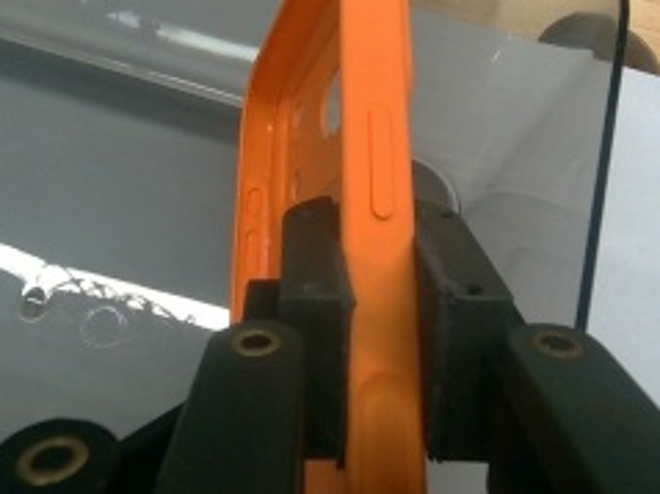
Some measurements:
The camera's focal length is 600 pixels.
Q: Estimate the distance from the camera to the surface at (214, 89). Report lengths in inches.
A: 7.9
Q: Is the surface at (70, 343) less than 4.6 inches from the camera? (yes/no)
A: No
Q: What's the z-distance of the surface at (191, 324) from the camera? Report lengths in inches.
A: 6.9
Q: which is nearer, the surface at (28, 321) or the surface at (147, 95)
A: surface at (28, 321)
Q: How far is the surface at (619, 222) from me, looking through this camera? Report lengths in inches.
A: 7.8
Q: Distance of the surface at (208, 307) from the lens? Report lengths in inches.
A: 7.0
